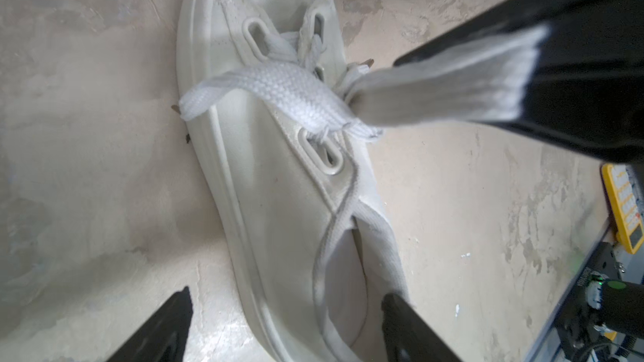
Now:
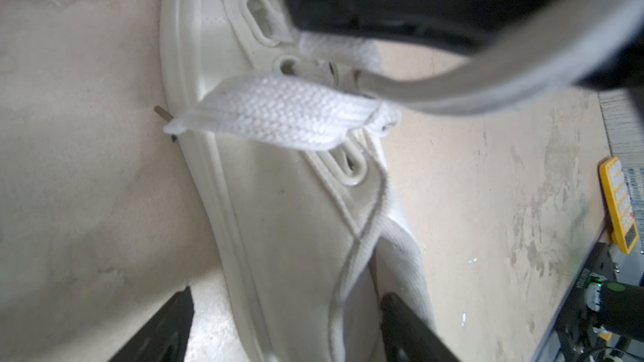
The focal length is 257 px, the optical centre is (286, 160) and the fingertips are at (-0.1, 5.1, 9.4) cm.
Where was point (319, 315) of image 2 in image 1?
[305, 279]
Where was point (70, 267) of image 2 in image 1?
[104, 247]
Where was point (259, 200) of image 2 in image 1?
[258, 189]
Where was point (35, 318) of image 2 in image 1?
[76, 288]
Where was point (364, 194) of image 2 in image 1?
[341, 181]
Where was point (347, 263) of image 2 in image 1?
[326, 234]
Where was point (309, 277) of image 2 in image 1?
[298, 250]
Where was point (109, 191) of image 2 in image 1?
[135, 184]
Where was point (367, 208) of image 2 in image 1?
[342, 191]
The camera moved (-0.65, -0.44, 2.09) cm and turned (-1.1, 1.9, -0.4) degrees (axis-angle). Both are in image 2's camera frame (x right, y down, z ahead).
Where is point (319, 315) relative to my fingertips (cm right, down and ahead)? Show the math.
In image 1: (305, 279)
Lens distortion: small
Without the rotation = (305, 279) rotated by (1.1, -1.9, 0.4) degrees = (296, 273)
Parallax in y = 273 - 315 = -42 px
Pixels from centre = 273 - 160 = 113 px
Depth = (focal length * move down - pixels from centre * move ahead) / parallax = (257 * (-0.44) - 113 * 2.09) / (-42) = (-113.08 - 236.17) / (-42) = -349.25 / (-42) = 8.3 cm
Right of the camera: about 1.1 cm
Down from the camera: about 4.7 cm
From the fingertips = (right, down, depth) - fingertips = (1.1, 4.7, 8.3) - (-0.1, 5.1, 9.4) = (1.2, -0.4, -1.1) cm
Between the fingers? yes
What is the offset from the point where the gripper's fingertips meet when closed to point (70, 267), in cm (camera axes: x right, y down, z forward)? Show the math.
In image 1: (104, 247)
Lens distortion: small
Without the rotation = (104, 247) rotated by (1.1, -1.9, 0.4) degrees = (92, 242)
Parallax in y = 242 - 267 = -25 px
Pixels from centre = 242 - 160 = 82 px
Depth = (focal length * move down - pixels from centre * move ahead) / parallax = (257 * (-0.44) - 82 * 2.09) / (-25) = (-113.08 - 171.38) / (-25) = -284.46 / (-25) = 11.4 cm
Right of the camera: about -9.6 cm
Down from the camera: about 4.5 cm
From the fingertips = (right, down, depth) - fingertips = (-9.6, 4.5, 11.4) - (-0.1, 5.1, 9.4) = (-9.5, -0.6, 2.0) cm
Between the fingers? no
